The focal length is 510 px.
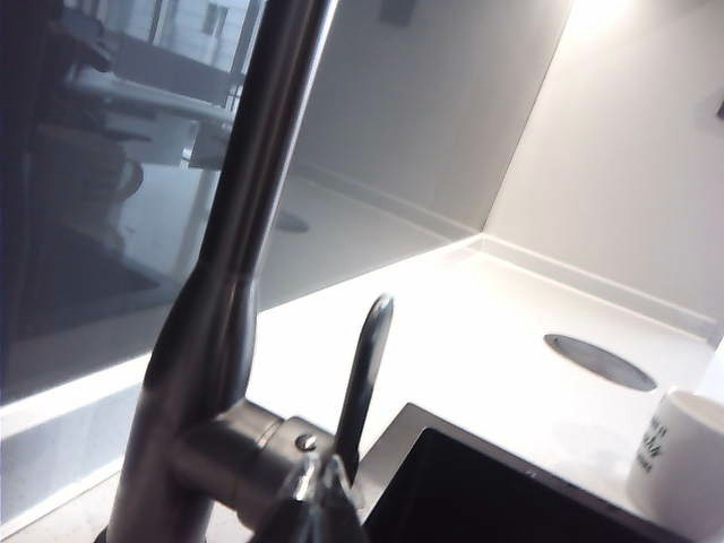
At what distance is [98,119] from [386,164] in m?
0.384

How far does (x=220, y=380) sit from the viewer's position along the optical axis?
0.637 ft

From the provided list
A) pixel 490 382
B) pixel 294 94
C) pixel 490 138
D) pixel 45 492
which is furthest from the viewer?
pixel 490 138

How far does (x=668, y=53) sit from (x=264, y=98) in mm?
1259

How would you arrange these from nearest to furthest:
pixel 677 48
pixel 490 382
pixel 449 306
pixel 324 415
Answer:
1. pixel 324 415
2. pixel 490 382
3. pixel 449 306
4. pixel 677 48

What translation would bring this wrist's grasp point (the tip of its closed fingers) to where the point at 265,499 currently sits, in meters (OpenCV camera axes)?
(-0.029, 0.044, 0.092)

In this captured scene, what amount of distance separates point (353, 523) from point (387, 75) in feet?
1.528

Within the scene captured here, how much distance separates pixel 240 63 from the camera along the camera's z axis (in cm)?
27.9

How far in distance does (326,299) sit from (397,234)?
0.693 ft

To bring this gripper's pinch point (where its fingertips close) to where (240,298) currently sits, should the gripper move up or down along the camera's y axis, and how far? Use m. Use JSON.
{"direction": "up", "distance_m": 0.028}

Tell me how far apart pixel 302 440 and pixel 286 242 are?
10.16 inches

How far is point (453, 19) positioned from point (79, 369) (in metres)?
0.531

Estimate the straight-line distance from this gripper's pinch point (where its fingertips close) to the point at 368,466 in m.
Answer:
0.269

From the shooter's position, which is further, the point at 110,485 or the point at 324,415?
the point at 324,415

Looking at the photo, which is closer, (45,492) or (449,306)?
(45,492)

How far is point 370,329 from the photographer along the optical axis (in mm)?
151

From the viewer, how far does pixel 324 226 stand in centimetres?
48.4

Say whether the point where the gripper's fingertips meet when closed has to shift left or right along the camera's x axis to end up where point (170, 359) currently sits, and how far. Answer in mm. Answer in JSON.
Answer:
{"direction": "left", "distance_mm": 66}

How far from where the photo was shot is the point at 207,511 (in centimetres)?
21.7

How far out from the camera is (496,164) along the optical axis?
1148 mm

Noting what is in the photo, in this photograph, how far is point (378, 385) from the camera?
1.563 ft

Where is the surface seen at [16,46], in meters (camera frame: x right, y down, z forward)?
(-0.121, -0.077, 0.174)

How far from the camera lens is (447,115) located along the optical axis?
2.307ft

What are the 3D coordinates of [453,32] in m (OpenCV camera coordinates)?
(0.095, -0.282, 0.604)

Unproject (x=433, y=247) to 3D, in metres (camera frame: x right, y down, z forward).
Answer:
(0.112, -0.047, 0.928)

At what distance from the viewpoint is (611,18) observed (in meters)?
1.172

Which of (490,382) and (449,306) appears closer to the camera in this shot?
(490,382)
